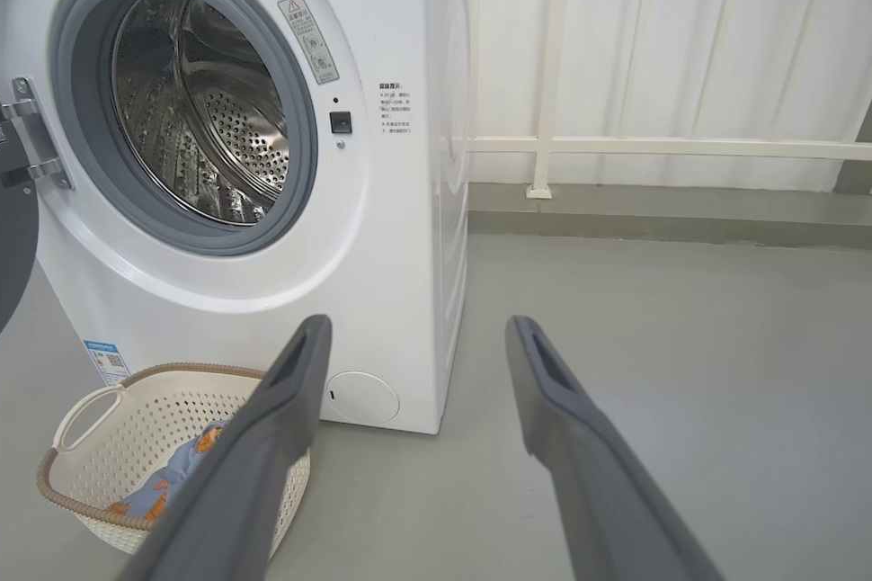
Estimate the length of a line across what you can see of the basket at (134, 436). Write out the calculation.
Actual size ≈ 21.2 cm
Opposite edges: (76, 515), (189, 363)
Size in pixels = √((189 − 76)² + (515 − 363)²) = 189 px
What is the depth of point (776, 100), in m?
1.01
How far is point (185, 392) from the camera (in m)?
0.61
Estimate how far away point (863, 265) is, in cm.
94.3
